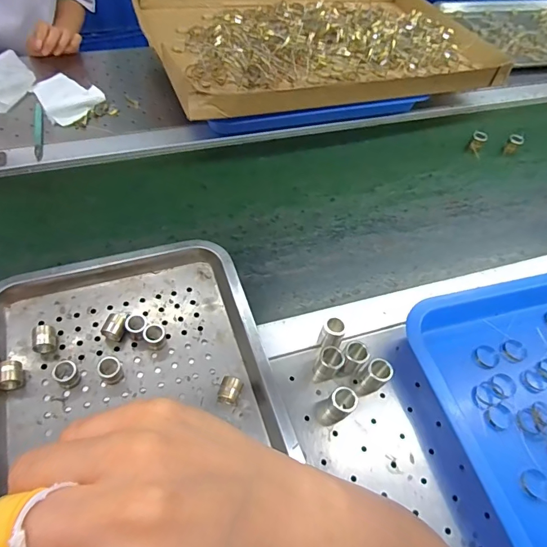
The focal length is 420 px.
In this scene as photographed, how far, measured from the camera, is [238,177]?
565 mm

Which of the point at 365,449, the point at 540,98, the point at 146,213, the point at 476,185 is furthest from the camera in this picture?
the point at 540,98

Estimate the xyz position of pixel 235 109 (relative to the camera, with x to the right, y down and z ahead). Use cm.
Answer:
(-5.0, -21.1, 54.3)

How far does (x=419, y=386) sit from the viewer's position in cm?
41.8

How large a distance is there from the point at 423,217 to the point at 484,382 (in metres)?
0.228

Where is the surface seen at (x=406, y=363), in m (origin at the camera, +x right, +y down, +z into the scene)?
(0.134, 0.091, 0.430)

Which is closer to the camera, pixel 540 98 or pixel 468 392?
pixel 468 392

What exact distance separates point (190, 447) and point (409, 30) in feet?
2.621

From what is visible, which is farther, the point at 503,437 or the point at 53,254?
the point at 53,254

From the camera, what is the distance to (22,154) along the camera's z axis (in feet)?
1.737

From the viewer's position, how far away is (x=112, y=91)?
24.99 inches

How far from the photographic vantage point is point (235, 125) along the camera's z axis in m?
0.604

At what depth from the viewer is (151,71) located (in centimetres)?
69.0

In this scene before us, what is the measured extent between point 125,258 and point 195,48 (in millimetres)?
378

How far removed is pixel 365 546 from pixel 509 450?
0.292 metres

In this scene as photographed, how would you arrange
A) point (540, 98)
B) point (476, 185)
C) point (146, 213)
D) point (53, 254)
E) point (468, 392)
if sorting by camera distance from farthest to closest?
point (540, 98) → point (476, 185) → point (146, 213) → point (53, 254) → point (468, 392)

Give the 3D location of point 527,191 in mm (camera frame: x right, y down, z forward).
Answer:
(361, -116, 625)

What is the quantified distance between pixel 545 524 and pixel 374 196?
1.296ft

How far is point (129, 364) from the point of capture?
1.268 feet

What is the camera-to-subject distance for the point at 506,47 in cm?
87.0

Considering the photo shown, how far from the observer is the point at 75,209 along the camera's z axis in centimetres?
50.1

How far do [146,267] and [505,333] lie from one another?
1.279 ft

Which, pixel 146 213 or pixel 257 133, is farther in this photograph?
pixel 257 133
